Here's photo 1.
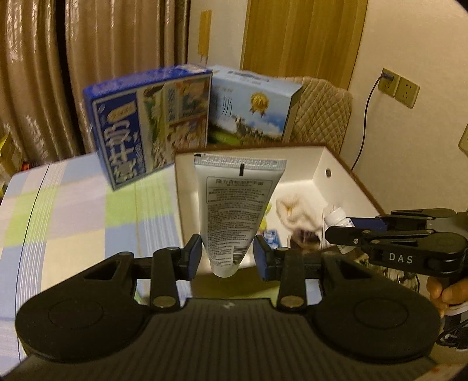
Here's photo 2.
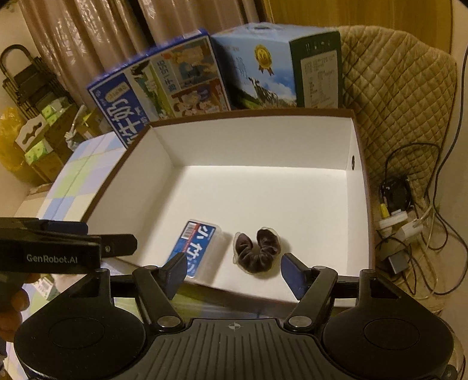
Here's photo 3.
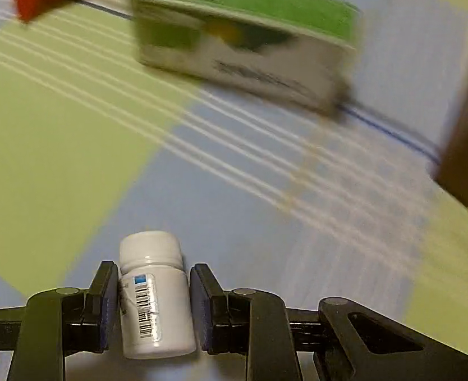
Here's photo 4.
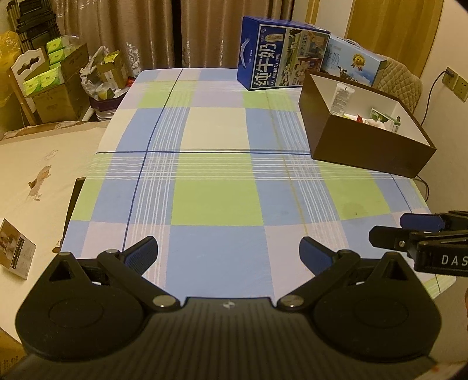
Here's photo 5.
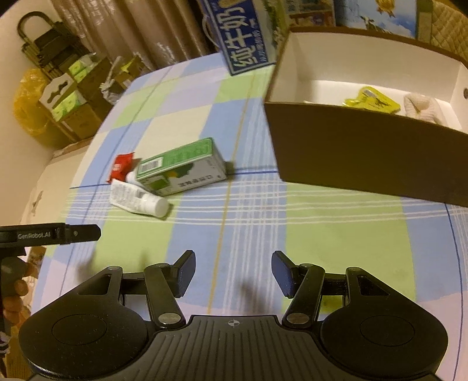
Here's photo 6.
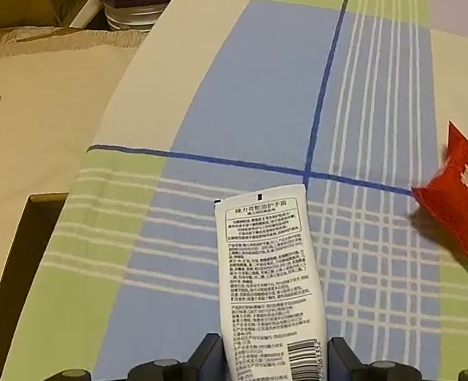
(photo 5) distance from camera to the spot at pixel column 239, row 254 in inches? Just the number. 9.6
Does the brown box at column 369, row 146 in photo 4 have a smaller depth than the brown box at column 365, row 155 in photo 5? No
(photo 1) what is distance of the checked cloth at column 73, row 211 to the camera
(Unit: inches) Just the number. 15.7
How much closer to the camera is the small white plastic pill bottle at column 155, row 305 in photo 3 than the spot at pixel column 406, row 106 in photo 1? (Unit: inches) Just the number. 16.3
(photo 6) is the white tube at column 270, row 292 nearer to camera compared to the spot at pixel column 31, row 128 Yes
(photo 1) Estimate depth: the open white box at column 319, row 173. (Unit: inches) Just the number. 20.2
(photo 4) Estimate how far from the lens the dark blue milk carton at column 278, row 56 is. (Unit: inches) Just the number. 22.0
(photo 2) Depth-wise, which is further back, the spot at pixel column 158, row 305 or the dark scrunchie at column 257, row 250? dark scrunchie at column 257, row 250
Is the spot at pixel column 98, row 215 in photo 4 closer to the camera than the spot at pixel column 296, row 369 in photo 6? No
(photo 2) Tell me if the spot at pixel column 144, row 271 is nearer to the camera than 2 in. No
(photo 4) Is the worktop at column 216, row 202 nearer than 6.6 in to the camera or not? No
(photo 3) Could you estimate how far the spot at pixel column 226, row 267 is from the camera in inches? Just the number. 7.1
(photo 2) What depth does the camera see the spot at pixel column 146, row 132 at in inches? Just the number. 15.0
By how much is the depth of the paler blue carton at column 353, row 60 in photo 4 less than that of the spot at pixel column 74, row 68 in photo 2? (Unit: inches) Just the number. 30.0
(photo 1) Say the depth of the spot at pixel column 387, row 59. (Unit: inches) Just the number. 21.4
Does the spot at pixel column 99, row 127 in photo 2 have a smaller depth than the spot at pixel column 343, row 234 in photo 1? No
